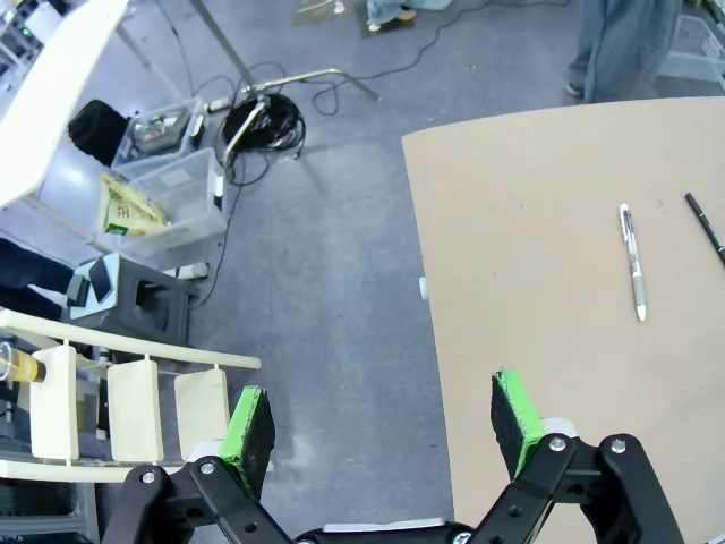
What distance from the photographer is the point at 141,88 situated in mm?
2394

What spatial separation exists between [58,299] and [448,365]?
7.403 ft

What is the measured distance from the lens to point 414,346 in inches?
53.16

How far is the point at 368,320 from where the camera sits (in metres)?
1.421

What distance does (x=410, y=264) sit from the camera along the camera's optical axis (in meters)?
1.448

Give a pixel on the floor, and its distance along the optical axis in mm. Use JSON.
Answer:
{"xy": [330, 251], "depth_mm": 1548}

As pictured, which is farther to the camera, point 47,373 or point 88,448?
point 88,448

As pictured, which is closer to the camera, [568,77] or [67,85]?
[67,85]

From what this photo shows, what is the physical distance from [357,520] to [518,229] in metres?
1.153

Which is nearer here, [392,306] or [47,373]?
[47,373]

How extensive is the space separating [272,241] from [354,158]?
48.4cm

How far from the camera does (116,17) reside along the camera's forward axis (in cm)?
111.4

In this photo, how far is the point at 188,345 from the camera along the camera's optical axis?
60.91 inches

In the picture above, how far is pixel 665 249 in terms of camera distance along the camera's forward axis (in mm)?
398

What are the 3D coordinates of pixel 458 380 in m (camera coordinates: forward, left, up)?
(0.420, -0.103, -0.110)

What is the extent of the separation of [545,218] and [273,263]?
127.6cm

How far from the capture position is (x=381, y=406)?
1.311 metres

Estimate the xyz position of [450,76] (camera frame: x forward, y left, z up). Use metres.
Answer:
(1.690, -0.403, 0.914)
